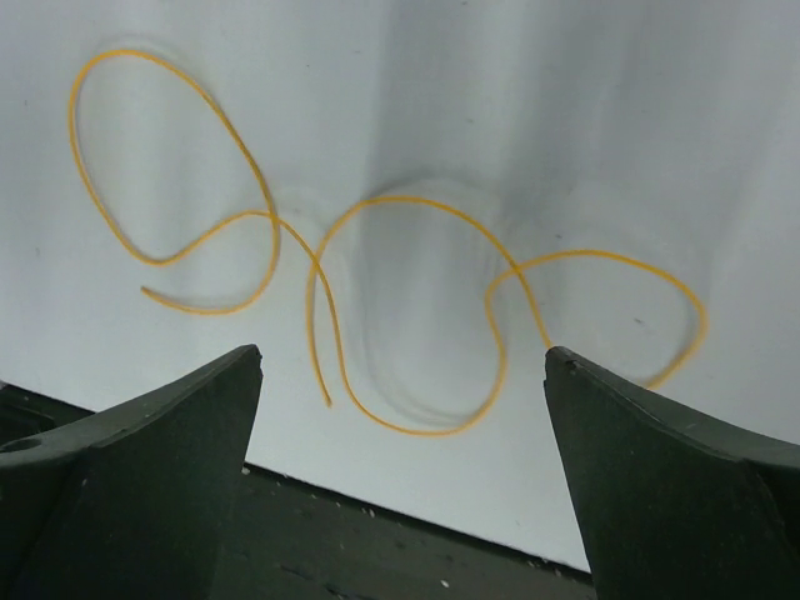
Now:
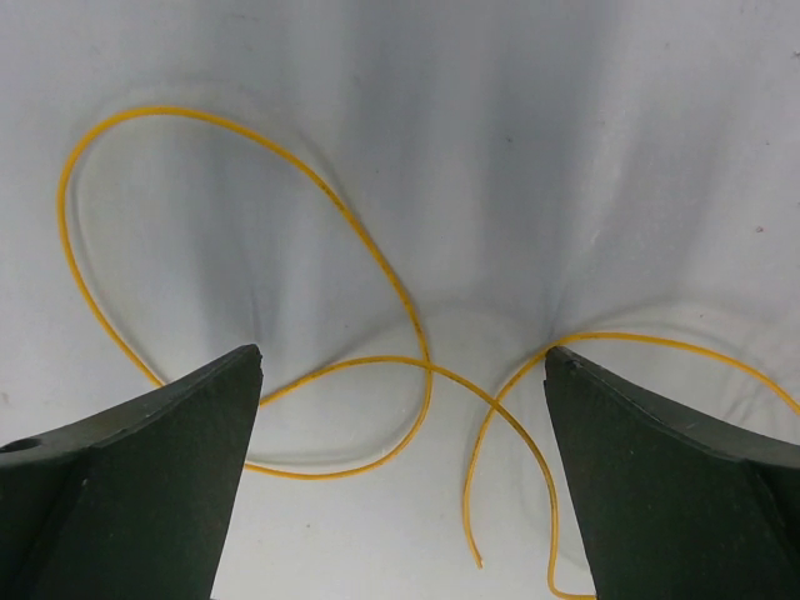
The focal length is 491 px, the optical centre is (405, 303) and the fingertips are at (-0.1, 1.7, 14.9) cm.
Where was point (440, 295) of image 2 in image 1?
[281, 174]
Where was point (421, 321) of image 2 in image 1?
[270, 192]
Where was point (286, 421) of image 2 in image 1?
[195, 269]
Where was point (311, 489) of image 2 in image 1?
[212, 325]
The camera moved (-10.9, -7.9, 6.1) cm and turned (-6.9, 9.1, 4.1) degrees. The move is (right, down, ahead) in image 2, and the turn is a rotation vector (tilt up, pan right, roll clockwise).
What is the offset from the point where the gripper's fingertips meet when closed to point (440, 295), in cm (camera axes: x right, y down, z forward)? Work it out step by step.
Match in image 1: (281, 174)
Lens distortion: small
Corrected for the turn = (281, 174) rotated by (6.9, -9.1, -4.1) degrees = (174, 112)
Shift in x = 174 - 440 = -266 px
Pixels from centre = 174 - 405 = -231 px
Depth = (focal length × move right - pixels from centre × move ahead) / shift = (491 × (-10.9) - (-231) × 6.1) / (-266) = (-5351.9 - (-1409.1)) / (-266) = -3942.8 / (-266) = 14.8 cm
Right of the camera = (x - centre x) × depth / focal length = (440 - 405) × 14.8 / 491 = 1.1 cm
Down from the camera = (y - centre y) × depth / focal length = (295 - 303) × 14.8 / 491 = -0.2 cm
Offset = (right, down, depth) - fingertips = (1.1, -0.2, 14.8) - (-0.1, 1.7, 14.9) = (1.2, -1.9, -0.1) cm
Between the fingers? maybe
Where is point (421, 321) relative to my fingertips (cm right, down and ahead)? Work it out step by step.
Match in image 1: (270, 192)
Lens distortion: small
Corrected for the turn = (270, 192) rotated by (6.9, -9.1, -4.1) degrees = (164, 133)
Shift in x = 164 - 421 = -257 px
Pixels from centre = 164 - 405 = -241 px
Depth = (focal length × move right - pixels from centre × move ahead) / shift = (491 × (-10.9) - (-241) × 6.1) / (-257) = (-5351.9 - (-1470.1)) / (-257) = -3881.8 / (-257) = 15.1 cm
Right of the camera = (x - centre x) × depth / focal length = (421 - 405) × 15.1 / 491 = 0.5 cm
Down from the camera = (y - centre y) × depth / focal length = (321 - 303) × 15.1 / 491 = 0.6 cm
Offset = (right, down, depth) - fingertips = (0.5, 0.6, 15.1) - (-0.1, 1.7, 14.9) = (0.6, -1.1, 0.2) cm
Between the fingers? maybe
